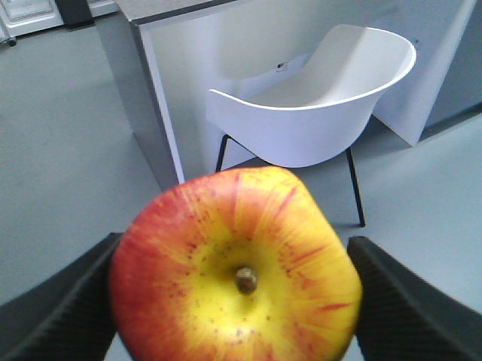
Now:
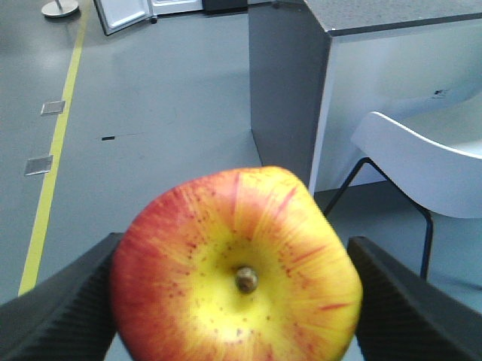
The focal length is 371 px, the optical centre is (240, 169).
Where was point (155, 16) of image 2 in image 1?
[13, 37]
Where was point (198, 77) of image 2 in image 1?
[70, 92]
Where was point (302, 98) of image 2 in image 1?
[143, 89]
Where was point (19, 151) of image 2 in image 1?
out of view
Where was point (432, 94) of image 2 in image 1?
[276, 68]
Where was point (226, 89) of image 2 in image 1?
[101, 99]
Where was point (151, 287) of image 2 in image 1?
moved
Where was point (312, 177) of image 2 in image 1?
[175, 162]
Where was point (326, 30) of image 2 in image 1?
[130, 20]
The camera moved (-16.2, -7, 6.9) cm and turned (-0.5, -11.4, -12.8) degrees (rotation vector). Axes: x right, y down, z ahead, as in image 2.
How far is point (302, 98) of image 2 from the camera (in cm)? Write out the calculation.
Match in image 1: (143, 89)
Lens distortion: small
Without the rotation = (143, 89) rotated by (0.5, 11.4, 12.8) degrees = (238, 77)
Disparity in x = 238 - 302 = -64 px
Pixels from centre = 238 - 240 = -2 px
Depth = (focal length * move right - pixels from centre * move ahead) / disparity = (371 * (-16.2) - (-2) * 6.9) / (-64) = (-6010.2 - (-13.8)) / (-64) = -5996.4 / (-64) = 93.7 cm
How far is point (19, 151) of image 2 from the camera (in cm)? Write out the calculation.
Match in image 1: out of view, so can't triangulate
Depth by eye ~ 185.2 cm
